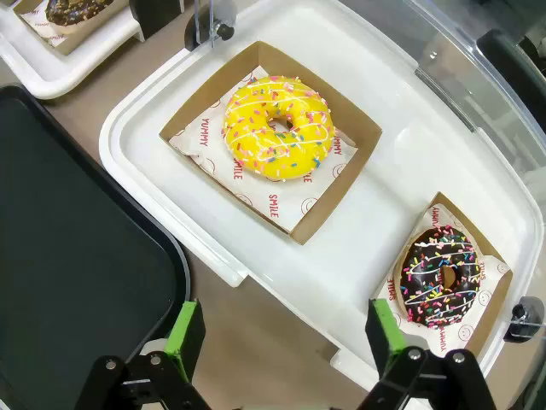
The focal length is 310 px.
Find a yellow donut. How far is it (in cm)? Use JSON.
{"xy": [279, 155], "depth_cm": 22.9}
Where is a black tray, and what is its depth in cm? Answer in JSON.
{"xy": [95, 275], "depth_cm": 23.1}
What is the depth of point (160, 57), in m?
0.27
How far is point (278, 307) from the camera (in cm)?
25.1
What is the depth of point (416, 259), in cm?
23.6
